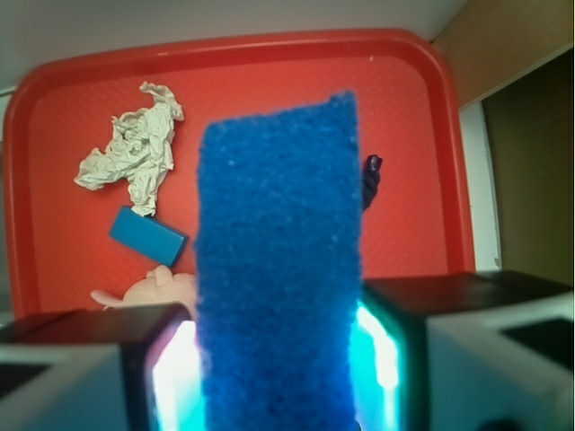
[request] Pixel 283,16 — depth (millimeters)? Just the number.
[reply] 227
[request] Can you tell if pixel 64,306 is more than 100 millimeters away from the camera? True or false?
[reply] True
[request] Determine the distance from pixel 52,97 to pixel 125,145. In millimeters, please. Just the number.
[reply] 92
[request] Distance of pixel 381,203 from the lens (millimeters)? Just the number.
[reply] 252
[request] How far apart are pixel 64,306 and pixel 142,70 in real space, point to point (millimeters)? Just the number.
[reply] 218
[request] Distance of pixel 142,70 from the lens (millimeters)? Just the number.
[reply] 252
